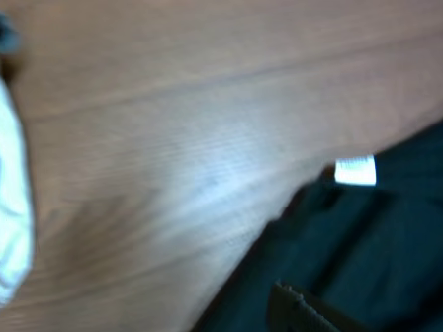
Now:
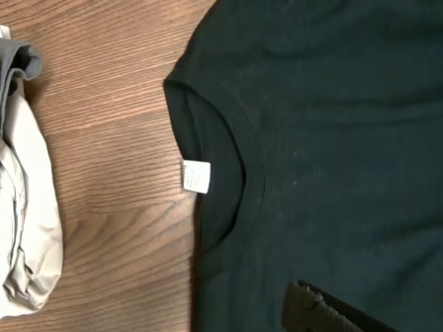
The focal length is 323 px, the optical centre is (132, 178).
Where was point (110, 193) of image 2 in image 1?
[87, 179]
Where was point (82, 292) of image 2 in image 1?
[53, 288]
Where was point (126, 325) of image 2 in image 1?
[99, 326]
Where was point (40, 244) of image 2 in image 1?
[7, 232]
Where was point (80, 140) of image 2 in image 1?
[58, 124]
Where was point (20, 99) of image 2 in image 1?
out of view
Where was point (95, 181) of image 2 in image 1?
[72, 167]
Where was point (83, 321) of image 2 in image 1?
[52, 321]
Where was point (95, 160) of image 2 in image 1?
[73, 145]
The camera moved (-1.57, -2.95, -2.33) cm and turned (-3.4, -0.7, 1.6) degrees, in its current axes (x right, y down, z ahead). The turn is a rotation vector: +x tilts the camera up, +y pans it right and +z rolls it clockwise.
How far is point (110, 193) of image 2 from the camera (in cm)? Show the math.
Same point in image 1: (87, 179)
Lens distortion: small
With the camera's turn undone = (87, 179) rotated by (3.4, 0.7, -1.6) degrees = (91, 161)
Disparity in y = 161 − 193 = -32 px
Pixels from centre = 161 − 178 = -17 px
Depth = (focal length × move down − pixels from centre × move ahead) / disparity = (323 × (-2.95) − (-17) × (-2.33)) / (-32) = (-952.85 − 39.61) / (-32) = -992.46 / (-32) = 31.0 cm
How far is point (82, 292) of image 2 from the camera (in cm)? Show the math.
Same point in image 1: (53, 288)
Lens distortion: small
With the camera's turn undone = (53, 288) rotated by (3.4, 0.7, -1.6) degrees = (61, 269)
Disparity in y = 269 − 292 = -23 px
Pixels from centre = 269 − 178 = 91 px
Depth = (focal length × move down − pixels from centre × move ahead) / disparity = (323 × (-2.95) − 91 × (-2.33)) / (-23) = (-952.85 − (-212.03)) / (-23) = -740.82 / (-23) = 32.2 cm
